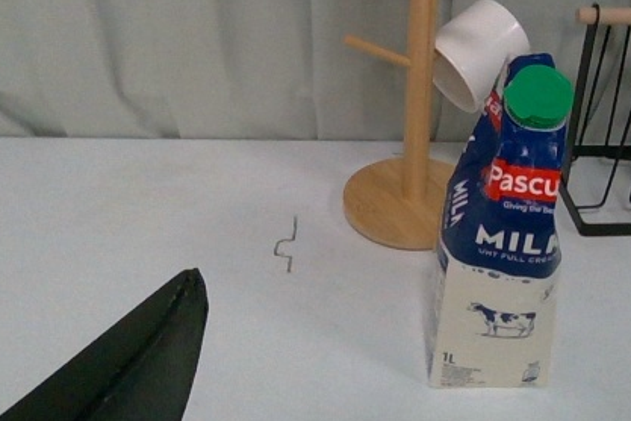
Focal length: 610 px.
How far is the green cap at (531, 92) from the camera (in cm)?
28.6
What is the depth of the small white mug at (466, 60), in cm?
48.7
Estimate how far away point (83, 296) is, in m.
0.449
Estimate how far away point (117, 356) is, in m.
0.076
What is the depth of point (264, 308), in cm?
44.0
